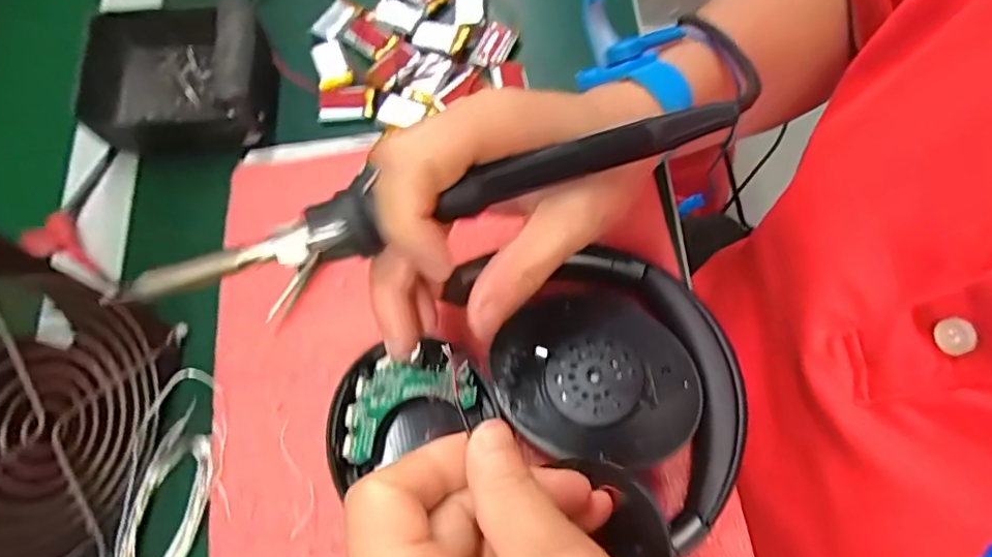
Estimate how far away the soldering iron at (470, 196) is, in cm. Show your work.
Edge pixels: (148, 300), (697, 108)
True size across the line of sight ≈ 19.3 cm
Size in pixels = √((697 - 148)² + (300 - 108)²) = 582 px
Focal length ≈ 580 px
Distance = focal length × true size / size in pixels = 580 × 19.3 / 582 = 19.2 cm
